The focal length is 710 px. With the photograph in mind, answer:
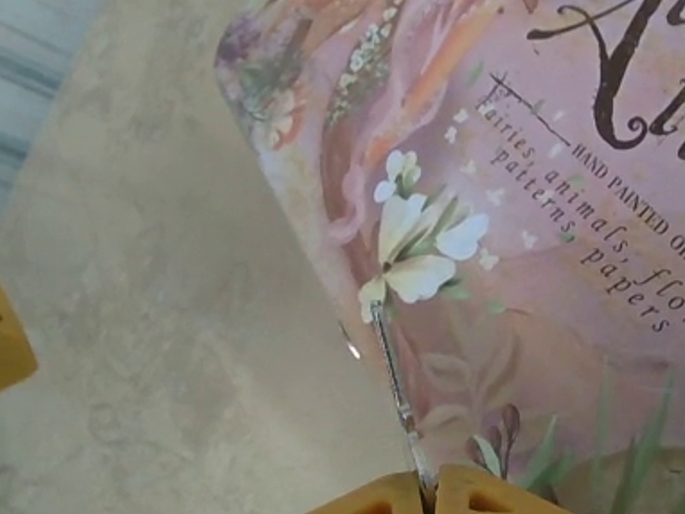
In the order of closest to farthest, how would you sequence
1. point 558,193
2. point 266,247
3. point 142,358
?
point 558,193 → point 266,247 → point 142,358

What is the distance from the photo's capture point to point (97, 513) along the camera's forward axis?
1.248ft

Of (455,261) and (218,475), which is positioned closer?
(455,261)

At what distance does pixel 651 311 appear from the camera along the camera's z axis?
0.320ft

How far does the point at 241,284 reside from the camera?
34.0 cm

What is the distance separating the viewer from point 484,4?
144mm

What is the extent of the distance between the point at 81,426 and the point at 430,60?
348 mm

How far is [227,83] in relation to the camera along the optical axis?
216 mm

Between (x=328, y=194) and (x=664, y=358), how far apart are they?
9.0 centimetres

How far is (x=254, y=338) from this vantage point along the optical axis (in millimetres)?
320

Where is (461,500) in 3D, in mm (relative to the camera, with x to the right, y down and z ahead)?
(14, 28, 82)

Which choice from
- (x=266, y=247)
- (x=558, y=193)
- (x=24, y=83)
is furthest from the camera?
(x=24, y=83)

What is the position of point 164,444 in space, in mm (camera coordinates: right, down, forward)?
(-84, 90, 351)

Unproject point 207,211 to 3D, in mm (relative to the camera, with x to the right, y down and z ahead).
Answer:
(-70, -24, 387)

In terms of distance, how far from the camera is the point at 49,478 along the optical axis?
17.14 inches

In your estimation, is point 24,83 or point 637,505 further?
point 24,83

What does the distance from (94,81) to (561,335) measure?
55.1cm

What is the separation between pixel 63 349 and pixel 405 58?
38.4 centimetres

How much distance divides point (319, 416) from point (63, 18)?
560mm

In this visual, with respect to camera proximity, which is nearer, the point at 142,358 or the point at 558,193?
the point at 558,193

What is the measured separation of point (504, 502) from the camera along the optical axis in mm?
81

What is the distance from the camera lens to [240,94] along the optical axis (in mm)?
209

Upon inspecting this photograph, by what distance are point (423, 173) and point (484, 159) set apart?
0.051ft
